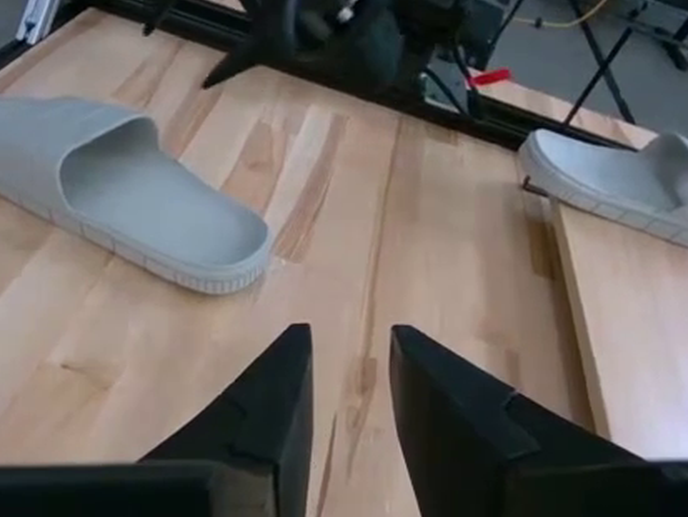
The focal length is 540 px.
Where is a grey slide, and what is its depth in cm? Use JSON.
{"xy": [65, 154], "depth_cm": 34.9}
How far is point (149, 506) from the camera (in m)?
0.035
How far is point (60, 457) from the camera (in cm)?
28.2
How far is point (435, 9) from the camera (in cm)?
53.6
